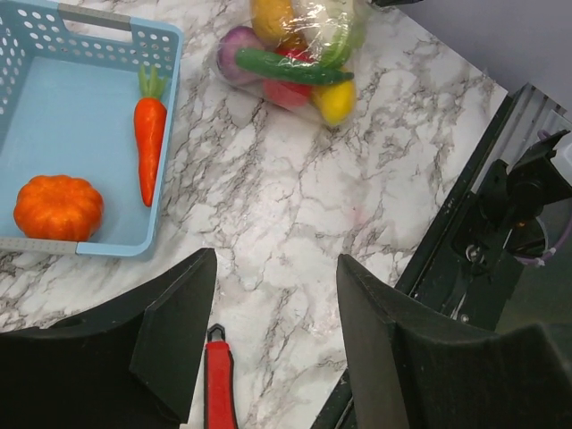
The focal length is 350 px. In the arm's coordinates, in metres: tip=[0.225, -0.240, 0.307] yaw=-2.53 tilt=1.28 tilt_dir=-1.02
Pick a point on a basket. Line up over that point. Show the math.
Basket: at (85, 250)
Where the gripper would land: (231, 327)
Offset right in the image: about -0.144 m
Offset up in the image: about 0.057 m
Image right, in the arm's axes = (cos(yaw), sin(yaw)) = (cos(-2.53), sin(-2.53)) = (-0.819, -0.574)
Image up, in the arm's axes = (-sin(yaw), cos(yaw)) = (0.574, -0.819)
Move = offset right * image right + offset up * image up = -0.144 * (-0.819, -0.574) + 0.057 * (0.574, -0.819) = (0.151, 0.036) m
Goal = tip + move = (0.225, -0.240) + (0.151, 0.036) = (0.376, -0.204) m
Length of the move = sqrt(0.151^2 + 0.036^2) = 0.155 m
Lined up before the move (within 0.02 m)? 0.155 >= 0.02, so no
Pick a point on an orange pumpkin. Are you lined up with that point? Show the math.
Orange pumpkin: at (58, 207)
Where the gripper would land: (231, 327)
Offset right in the image: about -0.184 m
Offset up in the image: about 0.105 m
Image right, in the arm's axes = (cos(yaw), sin(yaw)) = (cos(-2.53), sin(-2.53)) = (-0.819, -0.574)
Image up, in the arm's axes = (-sin(yaw), cos(yaw)) = (0.574, -0.819)
Move = offset right * image right + offset up * image up = -0.184 * (-0.819, -0.574) + 0.105 * (0.574, -0.819) = (0.211, 0.020) m
Goal = tip + move = (0.225, -0.240) + (0.211, 0.020) = (0.436, -0.220) m
Length of the move = sqrt(0.211^2 + 0.020^2) = 0.212 m
Lined up (within 0.02 m)? 0.212 >= 0.02, so no
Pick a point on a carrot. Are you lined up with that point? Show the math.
Carrot: at (149, 134)
Where the gripper would land: (231, 327)
Offset right in the image: about -0.116 m
Offset up in the image: about 0.219 m
Image right, in the arm's axes = (cos(yaw), sin(yaw)) = (cos(-2.53), sin(-2.53)) = (-0.819, -0.574)
Image up, in the arm's axes = (-sin(yaw), cos(yaw)) = (0.574, -0.819)
Move = offset right * image right + offset up * image up = -0.116 * (-0.819, -0.574) + 0.219 * (0.574, -0.819) = (0.221, -0.113) m
Goal = tip + move = (0.225, -0.240) + (0.221, -0.113) = (0.446, -0.353) m
Length of the move = sqrt(0.221^2 + (-0.113)^2) = 0.248 m
Lined up (within 0.02 m)? 0.248 >= 0.02, so no
